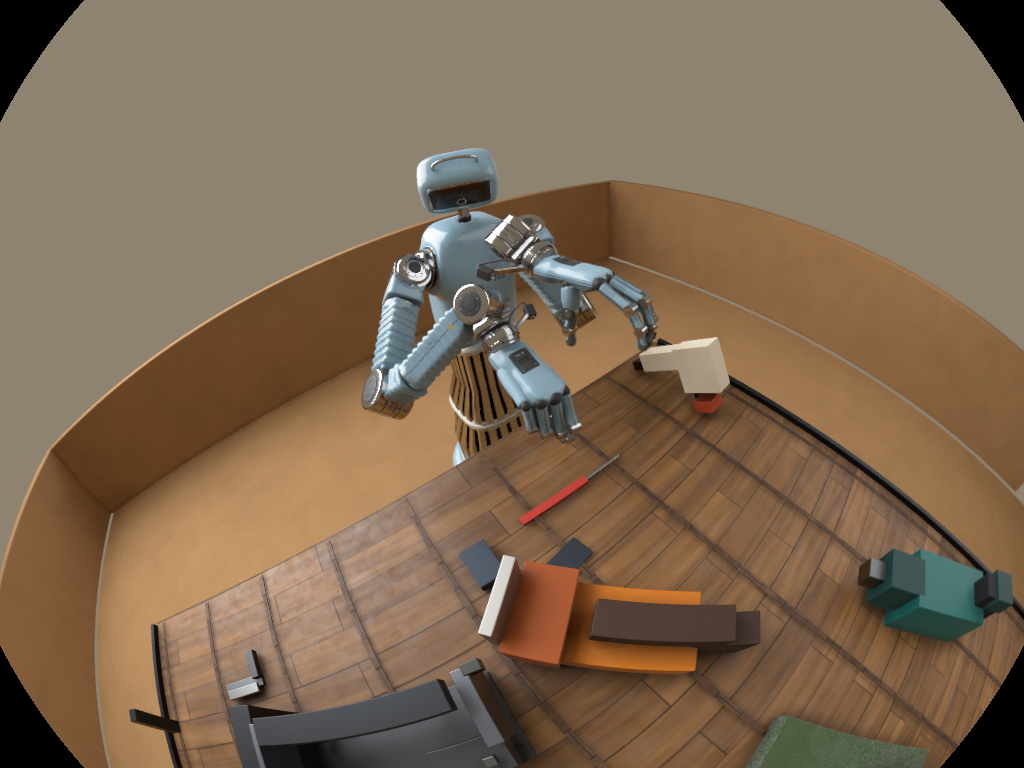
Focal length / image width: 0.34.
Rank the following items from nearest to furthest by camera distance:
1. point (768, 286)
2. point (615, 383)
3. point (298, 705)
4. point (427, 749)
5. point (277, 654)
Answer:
1. point (427, 749)
2. point (298, 705)
3. point (277, 654)
4. point (615, 383)
5. point (768, 286)

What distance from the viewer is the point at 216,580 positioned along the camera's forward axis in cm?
121.3

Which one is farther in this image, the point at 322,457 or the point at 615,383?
the point at 322,457

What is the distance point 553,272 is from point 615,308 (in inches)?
97.14

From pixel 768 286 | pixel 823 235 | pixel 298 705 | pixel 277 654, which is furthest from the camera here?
pixel 768 286

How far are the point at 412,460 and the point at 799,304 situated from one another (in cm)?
311.5

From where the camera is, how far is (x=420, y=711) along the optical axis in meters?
0.29

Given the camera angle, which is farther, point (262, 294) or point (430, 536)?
point (262, 294)

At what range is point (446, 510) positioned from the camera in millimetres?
749

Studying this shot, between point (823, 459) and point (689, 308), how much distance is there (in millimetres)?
2303

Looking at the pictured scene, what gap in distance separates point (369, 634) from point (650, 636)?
1.718ft

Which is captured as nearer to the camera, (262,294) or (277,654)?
(277,654)

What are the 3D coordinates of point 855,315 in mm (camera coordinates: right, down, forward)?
(2632, -525, 1684)

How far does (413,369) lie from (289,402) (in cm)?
240.1

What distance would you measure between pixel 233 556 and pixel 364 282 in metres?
2.07

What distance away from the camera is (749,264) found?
2.37 m

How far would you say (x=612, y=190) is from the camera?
321.7 centimetres

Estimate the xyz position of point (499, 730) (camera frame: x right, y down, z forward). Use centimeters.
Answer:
(-1.7, 45.9, 29.5)

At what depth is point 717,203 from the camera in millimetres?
2337

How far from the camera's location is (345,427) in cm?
208.1

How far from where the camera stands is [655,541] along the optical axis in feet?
2.03

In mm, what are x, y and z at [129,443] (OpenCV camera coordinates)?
(-3113, 484, 1538)

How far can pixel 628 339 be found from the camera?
242.1 cm
